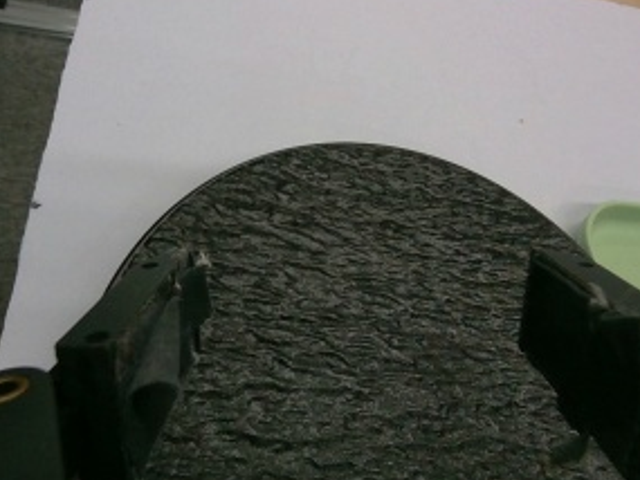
1. Distance from the point at x=288, y=458 to the plate near x=351, y=312 (cm)? Leave out the unit.
5.4
2. Tell me if the point at x=434, y=90 is farther away than the point at x=288, y=458. Return a boolean.
true
3. What's the depth of the plate near x=351, y=312 in this frame (cm)? Leave out the unit.
17.6
4. Estimate the distance that separates the point at x=142, y=171 and the point at x=99, y=108. Use cm. Leave out the unit.
3.7
5. Compare the depth of the point at x=311, y=427 and the point at x=99, y=108. Which is farther?
point at x=99, y=108
6. Tell me which of the point at x=142, y=171 and the point at x=555, y=308 is more distant from the lens.
point at x=142, y=171
